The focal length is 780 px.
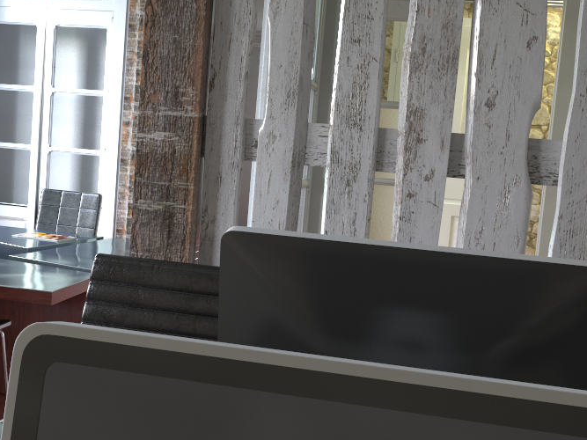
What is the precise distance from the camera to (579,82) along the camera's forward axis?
6.63 feet

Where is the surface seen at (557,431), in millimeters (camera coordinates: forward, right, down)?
(398, 131, 106)

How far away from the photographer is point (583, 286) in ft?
3.11

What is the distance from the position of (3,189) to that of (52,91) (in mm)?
1028

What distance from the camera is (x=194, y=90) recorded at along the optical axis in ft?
7.01

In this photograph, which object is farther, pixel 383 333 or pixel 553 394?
pixel 383 333

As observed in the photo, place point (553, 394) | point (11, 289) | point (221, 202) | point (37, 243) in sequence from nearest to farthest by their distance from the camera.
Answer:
1. point (553, 394)
2. point (221, 202)
3. point (11, 289)
4. point (37, 243)

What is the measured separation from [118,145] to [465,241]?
390 centimetres

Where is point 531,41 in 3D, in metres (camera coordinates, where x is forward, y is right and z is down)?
(2.03, 0.61, -0.46)

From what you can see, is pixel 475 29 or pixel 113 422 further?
pixel 475 29

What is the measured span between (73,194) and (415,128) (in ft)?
11.3

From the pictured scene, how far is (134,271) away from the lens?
1.90 metres

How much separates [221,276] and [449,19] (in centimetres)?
129

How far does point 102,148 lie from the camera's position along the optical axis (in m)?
5.58

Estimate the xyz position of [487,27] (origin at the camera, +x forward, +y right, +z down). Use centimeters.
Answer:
(205, 50, -50)

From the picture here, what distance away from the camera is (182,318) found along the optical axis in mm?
1877

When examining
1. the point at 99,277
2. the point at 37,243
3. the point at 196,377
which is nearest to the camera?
the point at 196,377

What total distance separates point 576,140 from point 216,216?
3.20 feet

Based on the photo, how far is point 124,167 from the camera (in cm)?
555

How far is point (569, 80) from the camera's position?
423 centimetres

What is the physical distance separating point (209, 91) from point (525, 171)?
0.88 metres

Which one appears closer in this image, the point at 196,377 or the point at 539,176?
the point at 196,377

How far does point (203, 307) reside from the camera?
1868 millimetres
